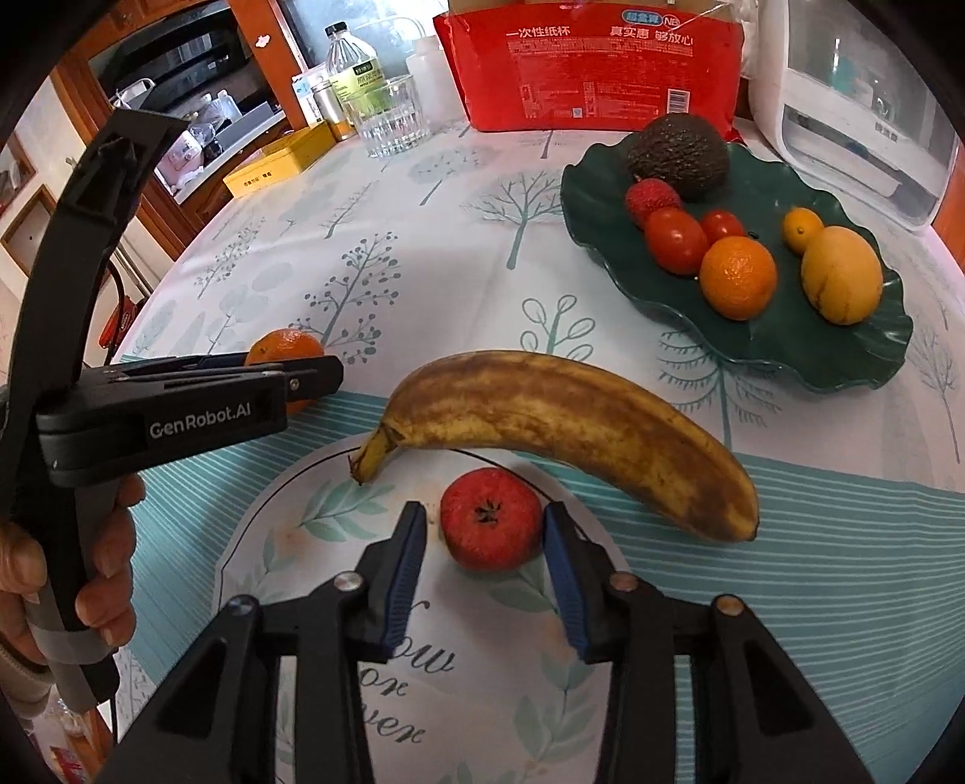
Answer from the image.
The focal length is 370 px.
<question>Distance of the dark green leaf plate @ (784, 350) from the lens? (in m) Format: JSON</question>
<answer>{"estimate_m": 0.123}</answer>
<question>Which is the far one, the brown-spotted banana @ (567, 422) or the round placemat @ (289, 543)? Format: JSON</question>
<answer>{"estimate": "round placemat"}</answer>
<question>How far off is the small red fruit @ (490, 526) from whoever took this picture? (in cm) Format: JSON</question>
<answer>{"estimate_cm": 10.8}</answer>
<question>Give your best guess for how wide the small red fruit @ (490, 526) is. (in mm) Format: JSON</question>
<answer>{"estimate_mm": 33}</answer>
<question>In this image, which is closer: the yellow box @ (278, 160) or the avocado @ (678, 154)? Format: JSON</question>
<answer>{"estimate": "avocado"}</answer>
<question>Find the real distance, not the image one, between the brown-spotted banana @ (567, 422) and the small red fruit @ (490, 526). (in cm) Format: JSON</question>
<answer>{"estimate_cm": 4.0}</answer>
